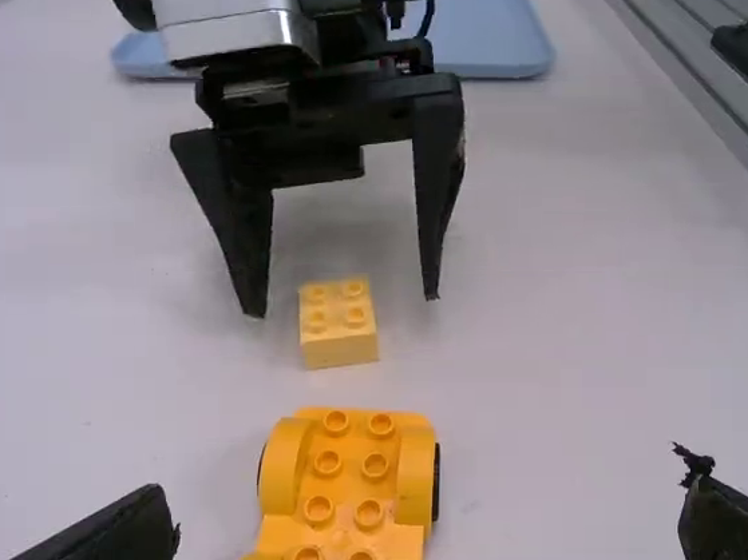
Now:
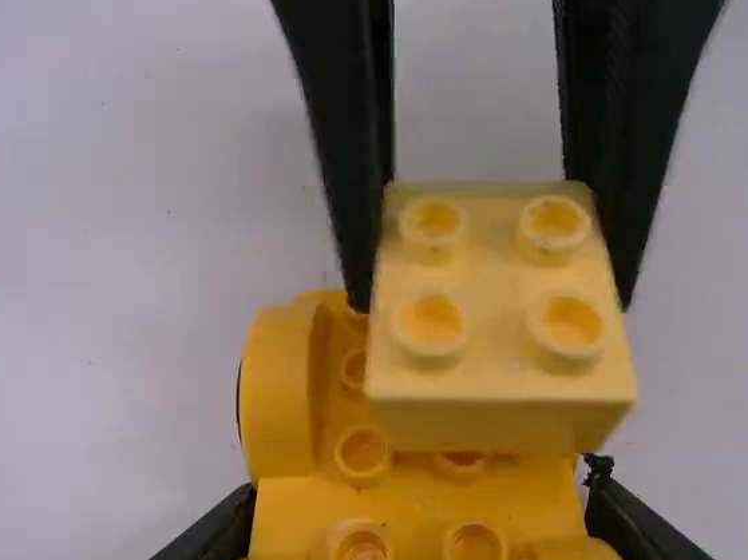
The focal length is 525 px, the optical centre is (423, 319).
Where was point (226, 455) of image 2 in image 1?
[247, 517]
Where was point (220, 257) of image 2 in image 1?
[242, 390]
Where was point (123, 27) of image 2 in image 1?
[174, 211]
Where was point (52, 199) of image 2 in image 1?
[131, 346]
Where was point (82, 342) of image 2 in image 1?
[156, 446]
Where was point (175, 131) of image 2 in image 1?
[212, 297]
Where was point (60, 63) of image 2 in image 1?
[131, 240]
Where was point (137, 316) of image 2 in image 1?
[190, 429]
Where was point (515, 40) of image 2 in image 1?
hidden
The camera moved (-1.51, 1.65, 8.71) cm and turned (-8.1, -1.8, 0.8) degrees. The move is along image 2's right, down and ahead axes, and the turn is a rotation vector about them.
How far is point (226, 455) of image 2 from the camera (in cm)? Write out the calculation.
Match in image 1: (247, 517)
Lens distortion: small
Corrected for the turn = (247, 517) rotated by (8.1, 1.8, -0.8) degrees = (274, 437)
Disparity in x = 274 - 226 = 48 px
Pixels from centre = 274 - 423 = -149 px
Depth = (focal length * move right - pixels from centre * move ahead) / disparity = (525 * (-1.51) - (-149) * 8.71) / 48 = (-792.75 - (-1297.79)) / 48 = 505.04 / 48 = 10.5 cm
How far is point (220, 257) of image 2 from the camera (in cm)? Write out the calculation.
Match in image 1: (242, 390)
Lens distortion: small
Corrected for the turn = (242, 390) rotated by (8.1, 1.8, -0.8) degrees = (262, 317)
Disparity in y = 317 - 257 = 60 px
Pixels from centre = 317 - 319 = -2 px
Depth = (focal length * move down - pixels from centre * move ahead) / disparity = (525 * 1.65 - (-2) * 8.71) / 60 = (866.25 - (-17.42)) / 60 = 883.67 / 60 = 14.7 cm
